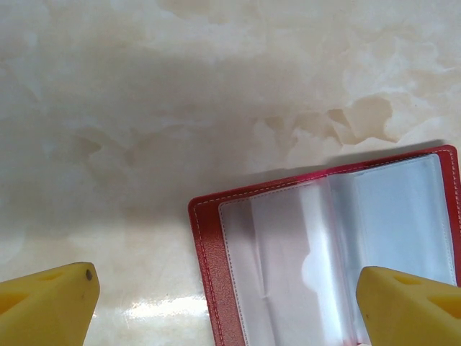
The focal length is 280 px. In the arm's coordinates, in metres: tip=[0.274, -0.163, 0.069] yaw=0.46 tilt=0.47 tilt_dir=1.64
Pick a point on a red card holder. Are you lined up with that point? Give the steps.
Red card holder: at (221, 286)
Spot straight below the gripper: (207, 238)
Error right in the image: about 0.008 m
Error up in the image: about -0.026 m
Image right, in the arm's axes = (cos(yaw), sin(yaw)) = (cos(0.46), sin(0.46)) = (0.896, 0.444)
Image up, in the arm's axes = (-sin(yaw), cos(yaw)) = (-0.444, 0.896)
Move = error right * image right + error up * image up = 0.008 * (0.896, 0.444) + (-0.026) * (-0.444, 0.896) = (0.019, -0.020) m
New position = tip + move = (0.274, -0.163) + (0.019, -0.020) = (0.293, -0.183) m
Length of the move = sqrt(0.019^2 + (-0.020)^2) = 0.028 m
Lined up (within 0.02 m)? 0.028 >= 0.02, so no
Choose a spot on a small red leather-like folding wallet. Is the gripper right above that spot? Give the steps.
Small red leather-like folding wallet: at (285, 245)
Spot straight below the gripper: (207, 238)
Error right in the image: about 0.043 m
Error up in the image: about -0.006 m
Image right, in the arm's axes = (cos(yaw), sin(yaw)) = (cos(0.46), sin(0.46)) = (0.896, 0.444)
Image up, in the arm's axes = (-sin(yaw), cos(yaw)) = (-0.444, 0.896)
Move = error right * image right + error up * image up = 0.043 * (0.896, 0.444) + (-0.006) * (-0.444, 0.896) = (0.041, 0.014) m
New position = tip + move = (0.274, -0.163) + (0.041, 0.014) = (0.315, -0.149) m
Length of the move = sqrt(0.041^2 + 0.014^2) = 0.043 m
Lined up (within 0.02 m)? 0.043 >= 0.02, so no
